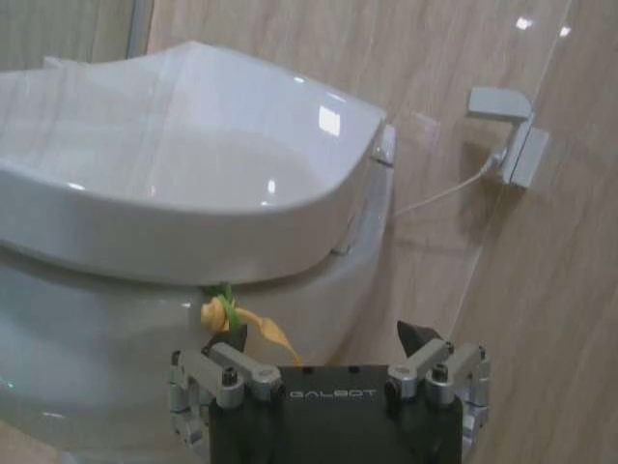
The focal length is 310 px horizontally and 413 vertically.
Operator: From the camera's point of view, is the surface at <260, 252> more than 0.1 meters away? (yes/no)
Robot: yes
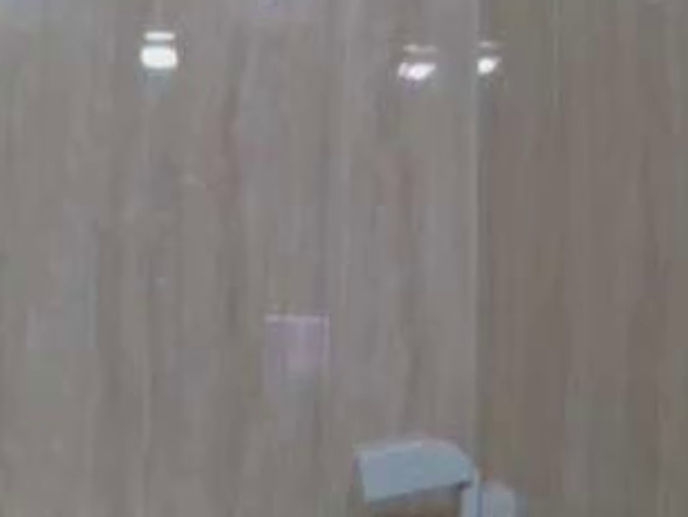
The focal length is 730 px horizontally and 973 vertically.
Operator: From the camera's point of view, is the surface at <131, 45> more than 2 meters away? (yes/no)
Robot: no
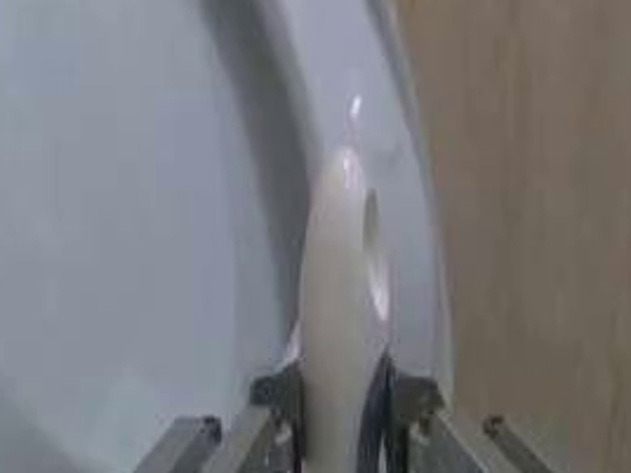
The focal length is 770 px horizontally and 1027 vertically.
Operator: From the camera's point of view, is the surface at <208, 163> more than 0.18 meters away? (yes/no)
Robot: yes
